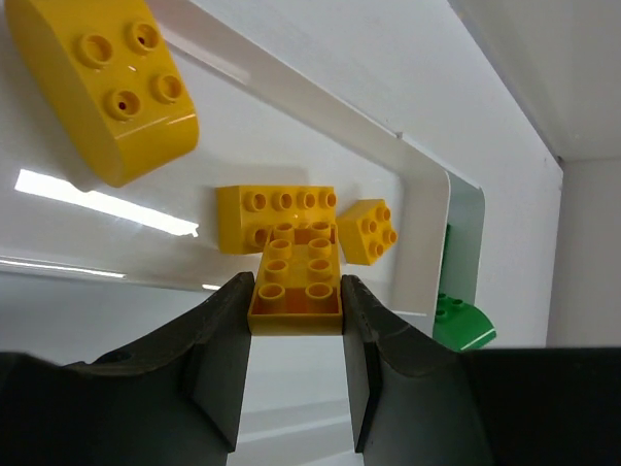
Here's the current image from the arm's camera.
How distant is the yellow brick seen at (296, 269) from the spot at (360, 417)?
70 mm
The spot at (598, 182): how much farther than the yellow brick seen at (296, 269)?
521 mm
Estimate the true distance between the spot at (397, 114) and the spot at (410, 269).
118 mm
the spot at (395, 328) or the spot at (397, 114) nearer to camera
the spot at (395, 328)
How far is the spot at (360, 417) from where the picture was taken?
91 mm
